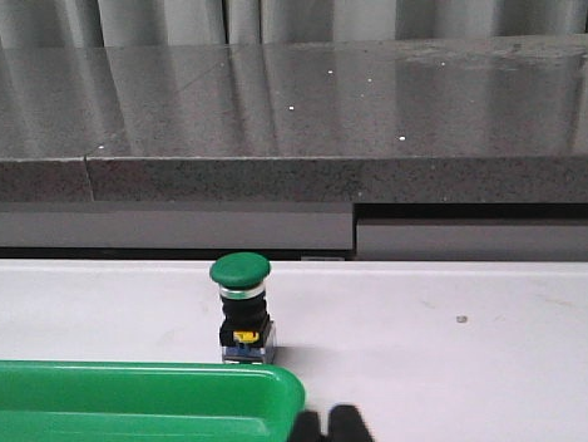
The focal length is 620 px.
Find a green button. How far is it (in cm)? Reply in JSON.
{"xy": [237, 270], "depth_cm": 38.2}
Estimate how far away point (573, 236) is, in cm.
53.0
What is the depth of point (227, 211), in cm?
54.7
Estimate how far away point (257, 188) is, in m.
0.519
